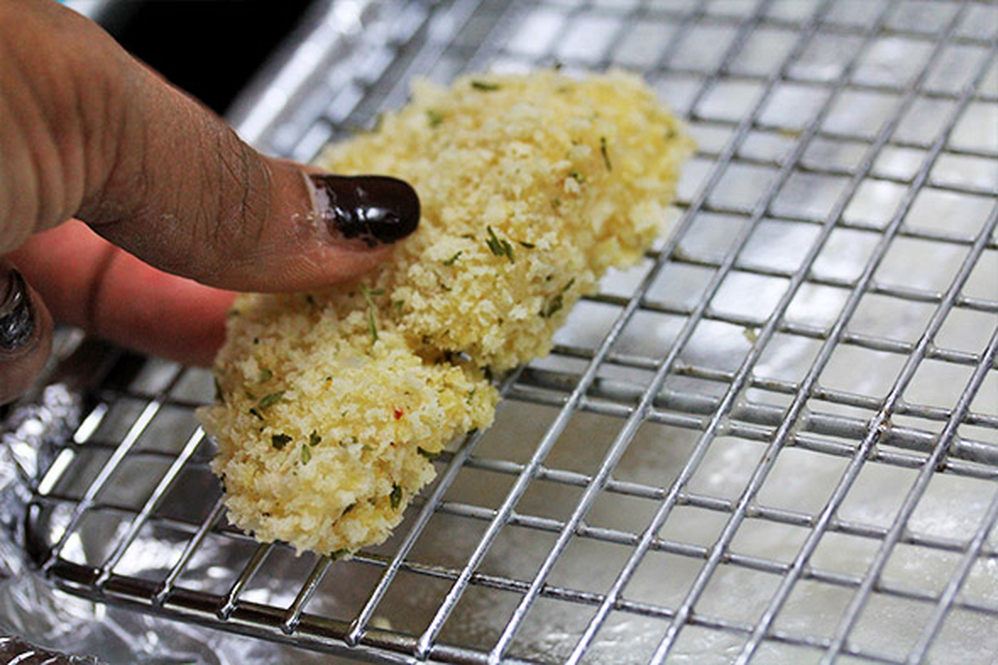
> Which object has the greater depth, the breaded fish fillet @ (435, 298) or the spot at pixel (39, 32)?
breaded fish fillet @ (435, 298)
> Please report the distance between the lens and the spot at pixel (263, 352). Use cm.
27.8
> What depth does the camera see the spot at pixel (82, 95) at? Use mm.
236
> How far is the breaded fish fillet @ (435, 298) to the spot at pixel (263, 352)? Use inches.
1.1
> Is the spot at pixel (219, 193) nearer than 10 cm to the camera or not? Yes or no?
no
